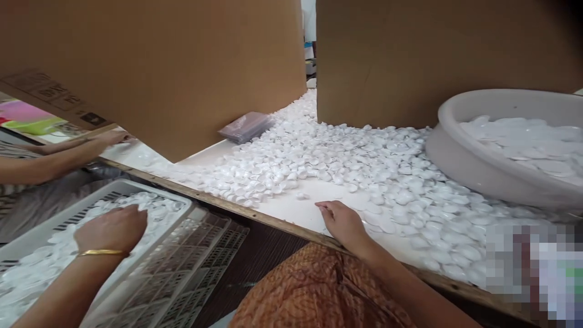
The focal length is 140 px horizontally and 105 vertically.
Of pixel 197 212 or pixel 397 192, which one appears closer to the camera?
pixel 397 192

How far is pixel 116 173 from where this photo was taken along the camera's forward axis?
2.557 ft

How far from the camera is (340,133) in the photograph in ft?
1.84

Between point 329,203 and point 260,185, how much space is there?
20.4 centimetres

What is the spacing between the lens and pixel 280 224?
1.059 feet

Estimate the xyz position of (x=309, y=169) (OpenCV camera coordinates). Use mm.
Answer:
(59, 30, 449)

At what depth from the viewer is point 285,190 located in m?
0.43

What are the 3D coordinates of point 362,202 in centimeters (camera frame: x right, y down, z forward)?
(18.6, 13.8, 37.0)

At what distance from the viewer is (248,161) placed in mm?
507

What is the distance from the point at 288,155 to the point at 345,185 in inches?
8.25

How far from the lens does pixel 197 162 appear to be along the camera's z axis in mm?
535

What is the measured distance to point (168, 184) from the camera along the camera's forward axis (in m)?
0.46

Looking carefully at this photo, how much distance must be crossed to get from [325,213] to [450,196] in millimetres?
302

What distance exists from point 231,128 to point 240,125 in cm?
3.9

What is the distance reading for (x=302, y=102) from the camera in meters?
0.86

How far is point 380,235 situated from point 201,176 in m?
0.54

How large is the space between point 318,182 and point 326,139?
21.0cm

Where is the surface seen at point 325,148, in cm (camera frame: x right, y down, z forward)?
(12.1, -6.2, 49.4)

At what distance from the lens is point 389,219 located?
1.080 ft
